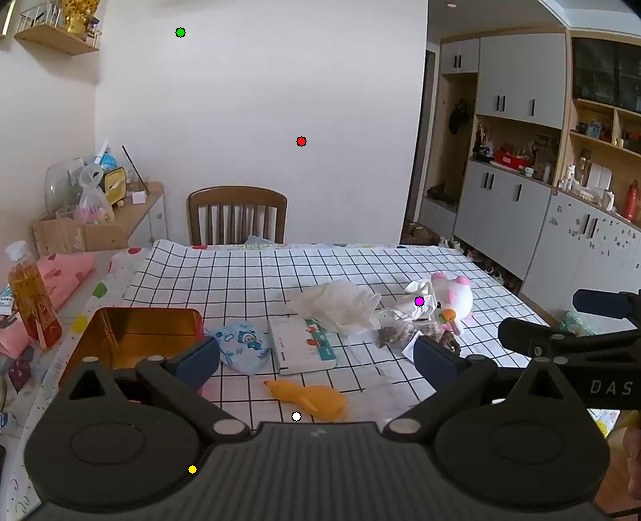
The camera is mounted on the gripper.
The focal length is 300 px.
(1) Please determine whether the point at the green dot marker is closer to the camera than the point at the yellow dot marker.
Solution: no
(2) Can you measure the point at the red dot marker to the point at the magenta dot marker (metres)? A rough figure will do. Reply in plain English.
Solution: A straight line from the point at the red dot marker to the point at the magenta dot marker would be 1.08m long.
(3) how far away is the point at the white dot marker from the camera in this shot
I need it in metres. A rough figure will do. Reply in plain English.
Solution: The point at the white dot marker sits 0.35m from the camera.
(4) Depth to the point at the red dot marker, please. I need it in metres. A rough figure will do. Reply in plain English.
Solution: Judging by eye, the point at the red dot marker is 1.33m from the camera.
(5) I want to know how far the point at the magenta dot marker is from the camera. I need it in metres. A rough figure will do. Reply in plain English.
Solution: The photo places the point at the magenta dot marker at a depth of 0.51m.
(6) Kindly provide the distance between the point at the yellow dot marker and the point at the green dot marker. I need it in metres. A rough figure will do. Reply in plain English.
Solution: The straight-line distance between the point at the yellow dot marker and the point at the green dot marker is 1.51m.
